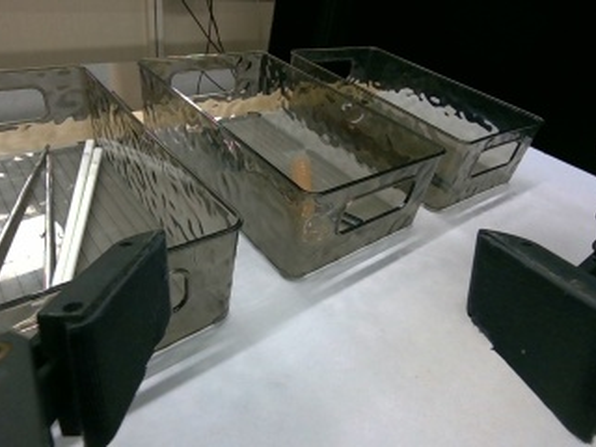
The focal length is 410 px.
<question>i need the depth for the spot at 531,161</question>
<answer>Its depth is about 21.0 inches.</answer>
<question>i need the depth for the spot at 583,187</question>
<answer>Its depth is about 19.6 inches.</answer>
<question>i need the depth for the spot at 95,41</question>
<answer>Its depth is about 41.9 inches.</answer>
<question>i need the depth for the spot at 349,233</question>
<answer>Its depth is about 11.9 inches.</answer>
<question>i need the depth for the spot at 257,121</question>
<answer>Its depth is about 19.4 inches.</answer>
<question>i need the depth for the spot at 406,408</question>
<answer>Its depth is about 9.0 inches.</answer>
